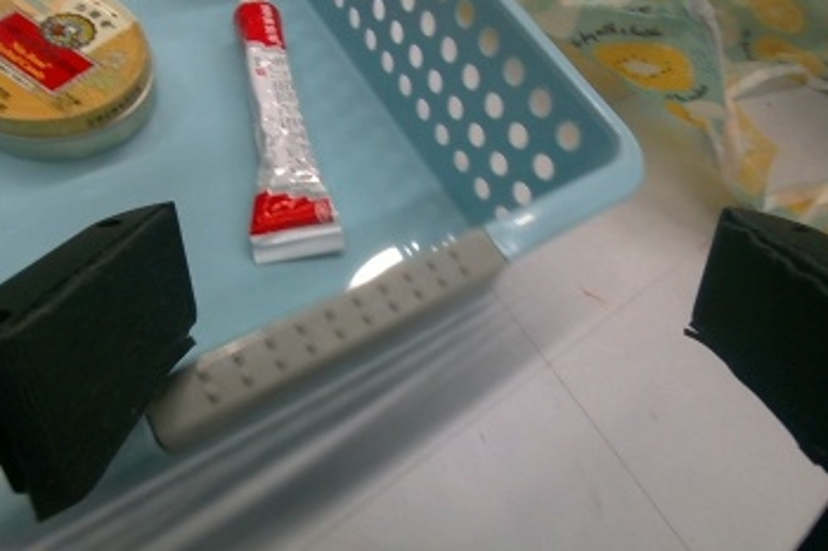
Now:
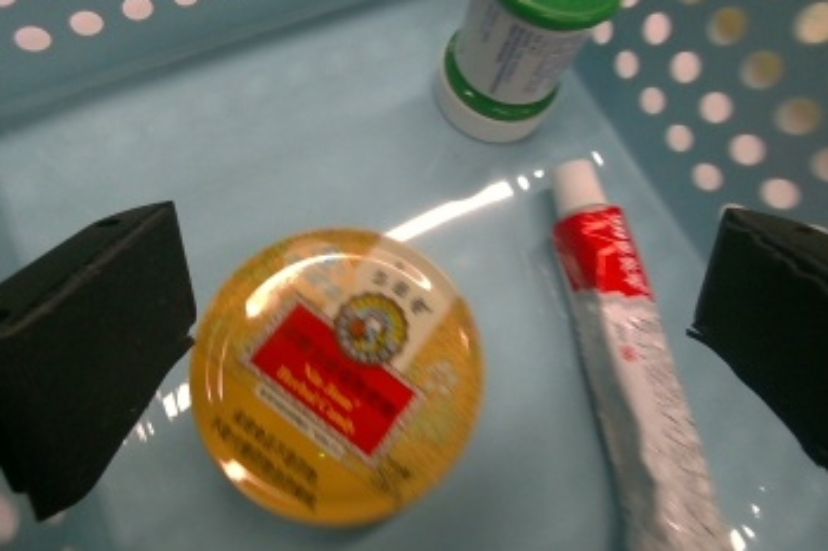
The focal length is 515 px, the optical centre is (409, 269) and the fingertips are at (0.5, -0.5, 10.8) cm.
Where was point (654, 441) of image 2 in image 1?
[269, 114]
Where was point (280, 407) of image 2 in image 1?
out of view
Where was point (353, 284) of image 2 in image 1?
[60, 8]
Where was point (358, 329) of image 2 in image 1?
[59, 30]
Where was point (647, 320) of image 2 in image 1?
[278, 58]
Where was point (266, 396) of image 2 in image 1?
out of view
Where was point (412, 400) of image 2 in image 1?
[90, 68]
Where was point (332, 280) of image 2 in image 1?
[44, 3]
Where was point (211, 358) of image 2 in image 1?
out of view
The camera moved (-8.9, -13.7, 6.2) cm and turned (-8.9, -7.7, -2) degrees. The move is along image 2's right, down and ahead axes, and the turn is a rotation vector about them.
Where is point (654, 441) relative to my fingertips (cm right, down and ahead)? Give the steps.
Match in image 1: (269, 114)
Lens distortion: small
Corrected for the turn = (269, 114) rotated by (8.9, 7.7, 2) degrees = (342, 23)
Disparity in y = 23 - 441 = -418 px
Pixels from centre = 23 - 269 = -246 px
Depth = (focal length * move down - pixels from centre * move ahead) / disparity = (515 * (-13.7) - (-246) * 6.2) / (-418) = (-7055.5 - (-1525.2)) / (-418) = -5530.3 / (-418) = 13.2 cm
Right of the camera = (x - centre x) * depth / focal length = (654 - 409) * 13.2 / 515 = 6.3 cm
Down from the camera = (y - centre y) * depth / focal length = (441 - 269) * 13.2 / 515 = 4.4 cm
From the fingertips = (right, down, depth) - fingertips = (6.3, 4.4, 13.2) - (0.5, -0.5, 10.8) = (5.8, 4.9, 2.4) cm
Is that point where the fingertips would close? no
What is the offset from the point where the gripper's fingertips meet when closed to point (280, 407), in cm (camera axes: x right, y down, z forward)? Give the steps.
Match in image 1: out of view, so can't triangulate
Estimated depth ~ 11.8 cm
Right of the camera = (x - centre x) * depth / focal length = (280 - 409) * 11.8 / 515 = -3.0 cm
Down from the camera = (y - centre y) * depth / focal length = (407 - 269) * 11.8 / 515 = 3.2 cm
From the fingertips = (right, down, depth) - fingertips = (-3.0, 3.2, 11.8) - (0.5, -0.5, 10.8) = (-3.5, 3.7, 1.0) cm
Is that point where the fingertips would close? no
